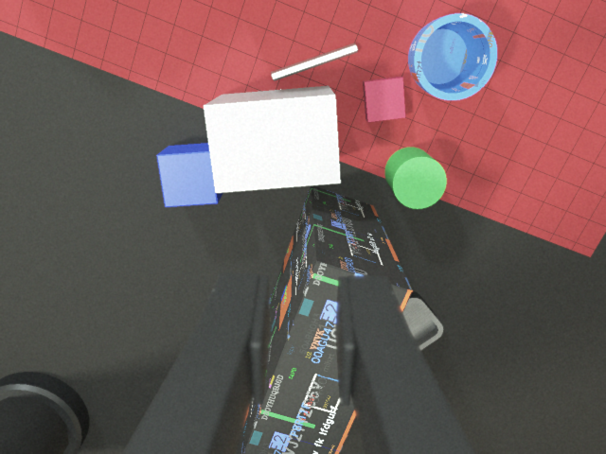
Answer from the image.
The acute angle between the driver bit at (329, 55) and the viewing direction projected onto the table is 73°.
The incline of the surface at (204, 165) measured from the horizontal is 0°.
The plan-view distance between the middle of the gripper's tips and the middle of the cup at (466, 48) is 0.11 metres.
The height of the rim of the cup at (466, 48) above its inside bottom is 0.04 metres.
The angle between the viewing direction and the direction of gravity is 19°.
